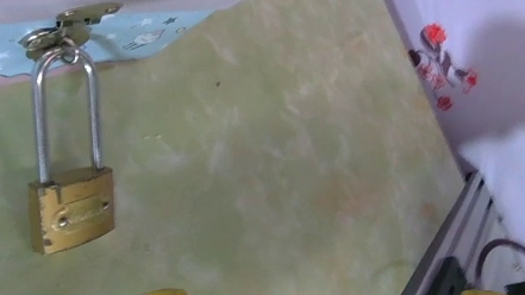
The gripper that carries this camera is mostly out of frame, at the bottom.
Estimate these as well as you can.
Check the distance from my fingertips to the brass padlock located at (70, 202). Round it.
=> 12 cm, roughly.
